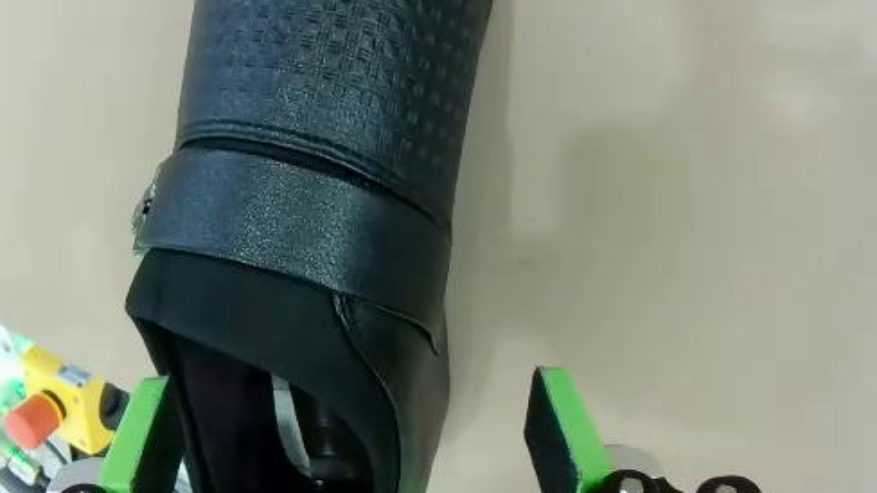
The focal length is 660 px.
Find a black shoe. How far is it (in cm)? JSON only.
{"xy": [311, 117], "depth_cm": 13.2}
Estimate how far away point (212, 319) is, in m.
0.125
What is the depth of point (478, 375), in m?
0.224
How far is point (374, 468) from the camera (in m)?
0.134
